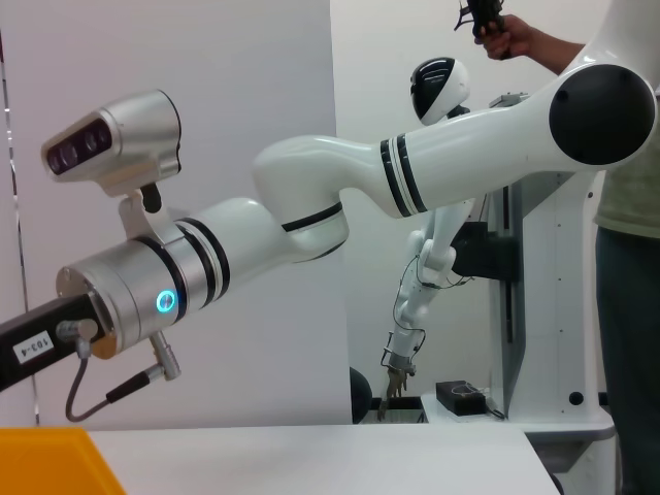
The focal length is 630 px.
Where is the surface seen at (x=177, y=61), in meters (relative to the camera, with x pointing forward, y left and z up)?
(0.757, 0.173, 0.226)

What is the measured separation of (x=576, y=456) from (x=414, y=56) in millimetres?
1516

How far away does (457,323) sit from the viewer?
2.61 meters

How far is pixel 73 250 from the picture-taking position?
2.583 feet

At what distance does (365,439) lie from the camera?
2.335 ft

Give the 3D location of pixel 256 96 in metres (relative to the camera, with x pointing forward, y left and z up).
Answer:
(0.758, 0.080, 0.186)

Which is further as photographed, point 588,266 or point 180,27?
point 588,266

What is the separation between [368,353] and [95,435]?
1.93m

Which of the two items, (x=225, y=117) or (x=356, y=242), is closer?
(x=225, y=117)

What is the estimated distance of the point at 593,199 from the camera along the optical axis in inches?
75.91

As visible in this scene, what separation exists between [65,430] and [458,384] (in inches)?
73.24

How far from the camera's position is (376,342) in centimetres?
261.6

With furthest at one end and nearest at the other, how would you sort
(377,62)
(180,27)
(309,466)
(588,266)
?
(377,62)
(588,266)
(180,27)
(309,466)

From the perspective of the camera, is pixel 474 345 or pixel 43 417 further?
pixel 474 345

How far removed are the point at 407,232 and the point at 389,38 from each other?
2.459 feet

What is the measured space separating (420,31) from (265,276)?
1.87m

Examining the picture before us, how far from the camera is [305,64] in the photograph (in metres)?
0.75

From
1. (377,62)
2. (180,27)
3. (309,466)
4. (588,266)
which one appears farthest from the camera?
(377,62)

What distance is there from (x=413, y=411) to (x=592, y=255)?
109.9 cm

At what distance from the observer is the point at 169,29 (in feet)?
2.47

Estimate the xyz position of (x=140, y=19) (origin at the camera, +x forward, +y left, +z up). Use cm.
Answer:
(75.2, 21.6, 27.5)

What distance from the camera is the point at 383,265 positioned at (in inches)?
100.43

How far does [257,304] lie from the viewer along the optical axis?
0.78 metres
